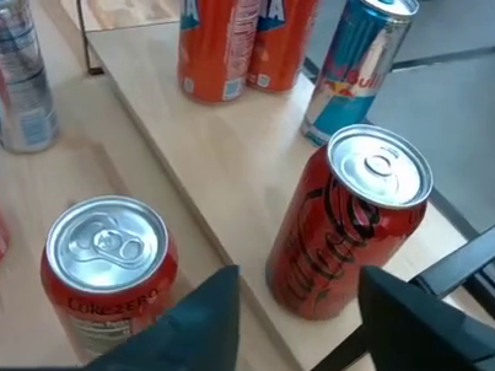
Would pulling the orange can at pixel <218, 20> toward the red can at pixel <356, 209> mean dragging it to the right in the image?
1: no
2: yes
2: yes
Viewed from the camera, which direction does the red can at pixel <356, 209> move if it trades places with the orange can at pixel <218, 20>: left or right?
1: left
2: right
1: left
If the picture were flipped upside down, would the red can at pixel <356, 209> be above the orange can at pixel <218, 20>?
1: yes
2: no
1: yes
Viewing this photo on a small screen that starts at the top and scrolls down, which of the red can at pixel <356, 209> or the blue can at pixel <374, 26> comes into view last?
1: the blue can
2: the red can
2: the red can
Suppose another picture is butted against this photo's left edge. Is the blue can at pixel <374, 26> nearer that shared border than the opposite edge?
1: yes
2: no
2: no
